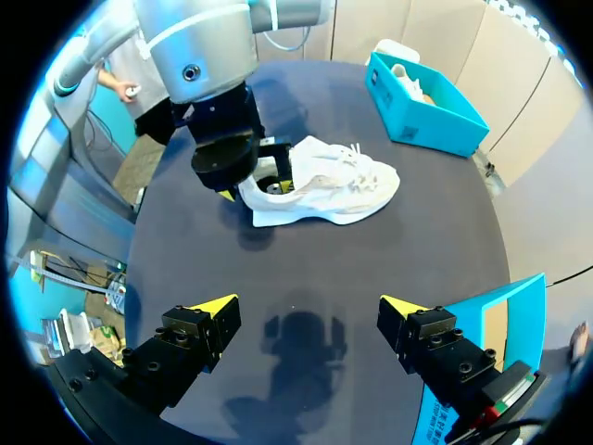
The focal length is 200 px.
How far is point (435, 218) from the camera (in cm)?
36.2
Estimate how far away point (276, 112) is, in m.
0.472
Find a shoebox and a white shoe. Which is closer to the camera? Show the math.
Shoebox: at (449, 125), depth ≈ 35.1 cm
White shoe: at (340, 185), depth ≈ 27.7 cm
Comparison: 27.7 < 35.1
Closer to the camera: white shoe
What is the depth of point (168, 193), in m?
0.371
